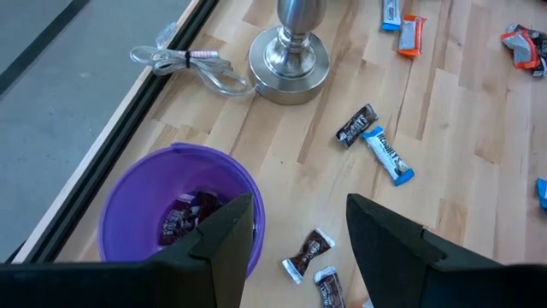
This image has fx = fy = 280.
Question: distance camera the point at column 29, row 14
A: 2.63 m
B: 0.77 m
C: 1.43 m
Answer: C

Question: What's the extra depth of the point at column 68, row 67 beyond the purple basket at column 137, row 205?
A: 0.12 m
B: 1.05 m
C: 0.51 m
D: 0.25 m
Answer: B

Question: Hey, which is nearer the camera, the point at column 416, row 18 or the point at column 91, row 141?
A: the point at column 91, row 141
B: the point at column 416, row 18
Answer: B

Question: Say how much deeper the point at column 173, row 15 sits than the point at column 506, row 101.
A: 0.52 m
B: 1.99 m
C: 1.01 m
Answer: C

